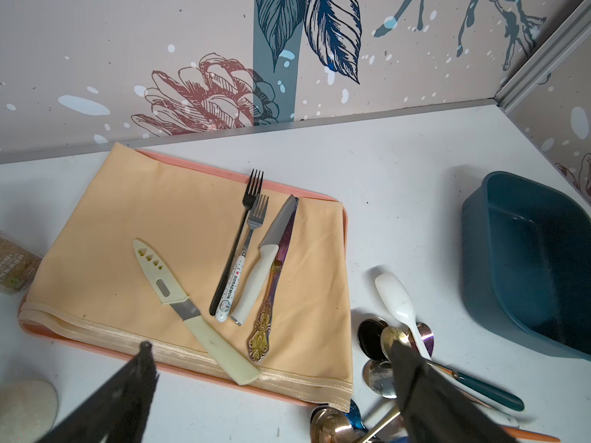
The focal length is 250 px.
What's the camera depth reading for the cloth at (x=150, y=215) (centimetres)? Number only. Answer: 34.8
What's the camera depth reading for the white fork handle at (x=229, y=288) (centimetres)? Number only. Answer: 31.4
What's the camera depth reading for pixel (x=415, y=411) (centimetres)? Number only. Answer: 8.5
